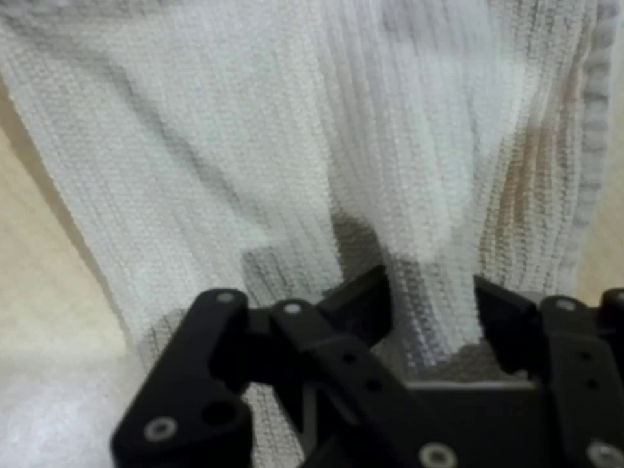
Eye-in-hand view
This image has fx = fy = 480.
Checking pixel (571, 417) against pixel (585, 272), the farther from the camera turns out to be pixel (585, 272).
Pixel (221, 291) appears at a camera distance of 12.7 centimeters.
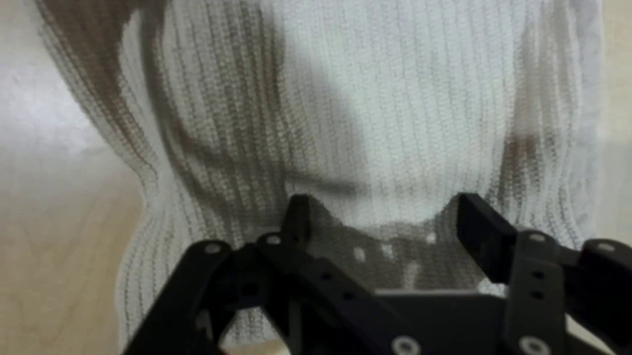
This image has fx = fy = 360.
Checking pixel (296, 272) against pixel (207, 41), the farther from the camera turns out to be pixel (207, 41).
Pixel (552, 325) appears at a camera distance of 7.4 centimeters.
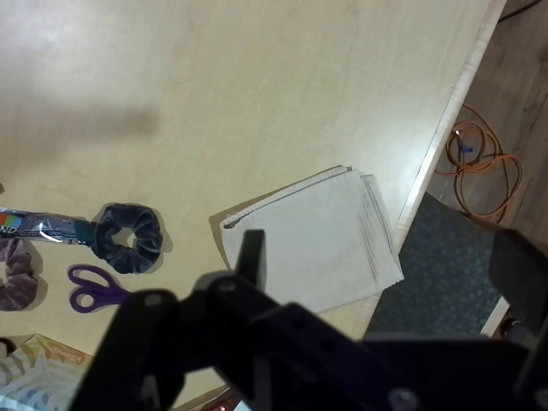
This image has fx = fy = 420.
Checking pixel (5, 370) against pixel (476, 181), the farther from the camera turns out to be pixel (476, 181).
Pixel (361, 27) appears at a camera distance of 56.2 centimeters.
